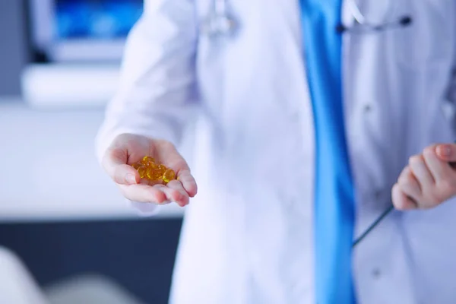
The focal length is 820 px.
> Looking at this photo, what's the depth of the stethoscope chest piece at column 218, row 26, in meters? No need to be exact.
about 1.09 m
